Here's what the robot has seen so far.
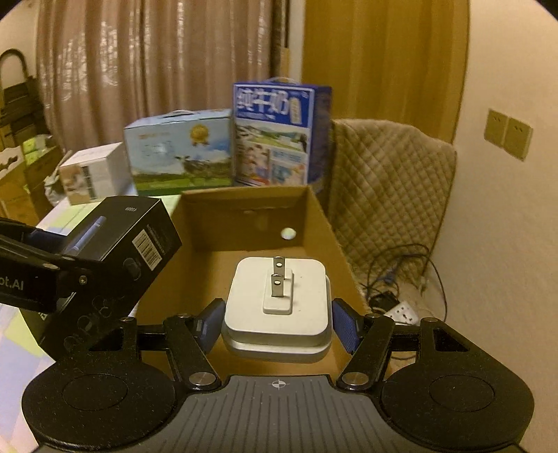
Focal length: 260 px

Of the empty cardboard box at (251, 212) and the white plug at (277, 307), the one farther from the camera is the empty cardboard box.
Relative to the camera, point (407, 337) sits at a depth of 8 centimeters.
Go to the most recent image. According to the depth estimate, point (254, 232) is 46 centimeters from the camera.
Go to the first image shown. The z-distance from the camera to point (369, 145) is 63 centimeters.
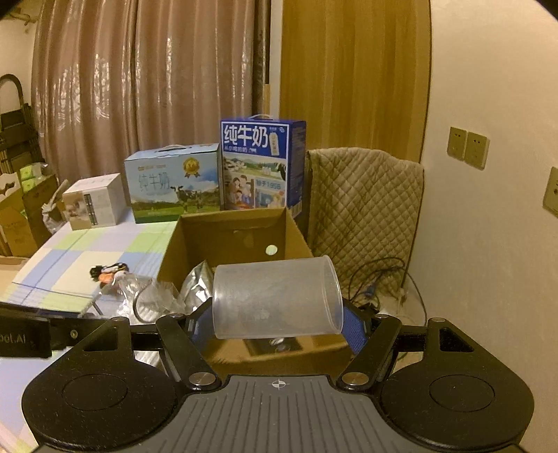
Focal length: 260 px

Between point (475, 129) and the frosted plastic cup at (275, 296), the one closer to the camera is the frosted plastic cup at (275, 296).
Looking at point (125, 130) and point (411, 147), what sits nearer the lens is point (411, 147).
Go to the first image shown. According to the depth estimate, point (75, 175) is 55 centimeters from the camera.
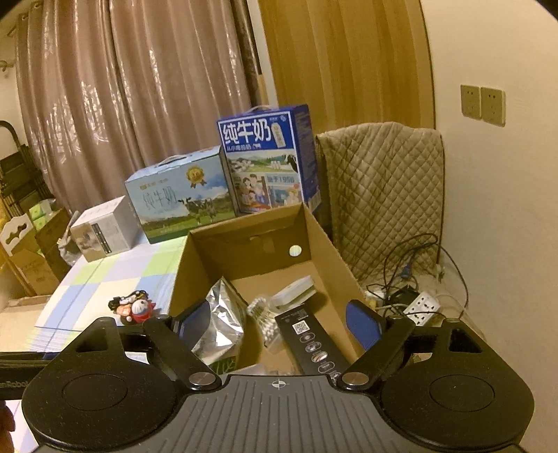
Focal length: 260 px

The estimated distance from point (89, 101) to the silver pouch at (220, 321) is 173 centimeters.
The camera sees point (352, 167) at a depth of 68 centimeters.
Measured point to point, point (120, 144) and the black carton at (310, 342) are 170 centimeters apart.
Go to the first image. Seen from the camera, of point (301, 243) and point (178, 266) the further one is point (301, 243).
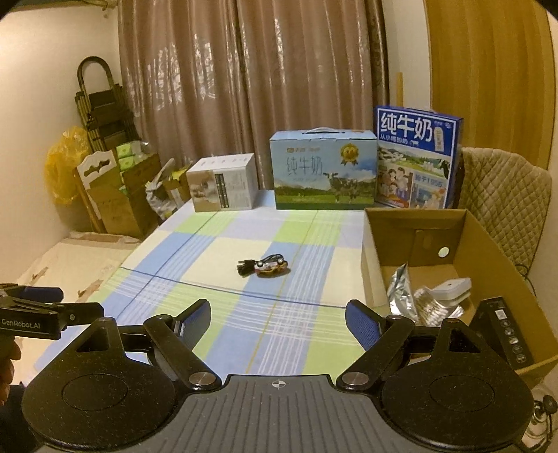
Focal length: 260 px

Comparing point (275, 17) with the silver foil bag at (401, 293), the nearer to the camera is the silver foil bag at (401, 293).
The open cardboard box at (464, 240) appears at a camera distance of 40 centimeters.
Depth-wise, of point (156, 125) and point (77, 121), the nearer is point (77, 121).
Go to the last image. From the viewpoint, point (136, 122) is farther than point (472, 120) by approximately 117 centimeters.
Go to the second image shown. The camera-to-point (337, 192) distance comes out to 77 centimeters.
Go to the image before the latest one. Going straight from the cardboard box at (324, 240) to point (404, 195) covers 50 centimeters.
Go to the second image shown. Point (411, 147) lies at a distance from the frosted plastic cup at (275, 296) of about 85 centimeters.
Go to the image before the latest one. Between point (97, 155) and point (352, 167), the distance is 163 centimeters.
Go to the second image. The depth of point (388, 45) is 58 centimeters.
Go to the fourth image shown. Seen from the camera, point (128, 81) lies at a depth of 151 centimeters.
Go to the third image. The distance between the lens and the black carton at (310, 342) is 27 centimeters.
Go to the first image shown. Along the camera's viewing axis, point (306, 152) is 54 centimeters out.
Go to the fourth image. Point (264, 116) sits 147 centimeters from the camera.
